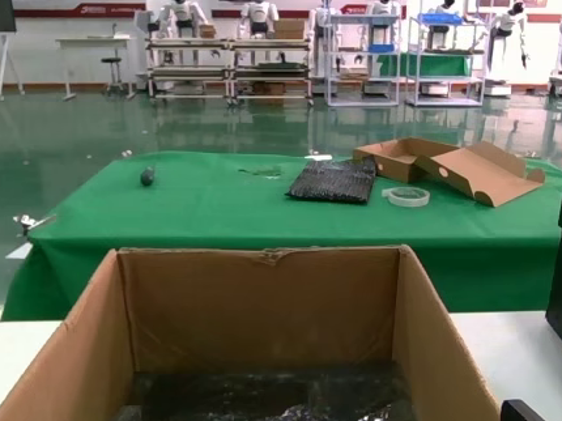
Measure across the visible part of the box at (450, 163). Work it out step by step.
Physical size ≈ 41.9 cm
Endpoints: (378, 143), (537, 187)
Apparent size = √((537 − 378)² + (187 − 143)²) = 165 px
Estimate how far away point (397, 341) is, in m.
0.44
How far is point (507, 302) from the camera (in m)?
0.95
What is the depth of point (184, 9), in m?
7.00
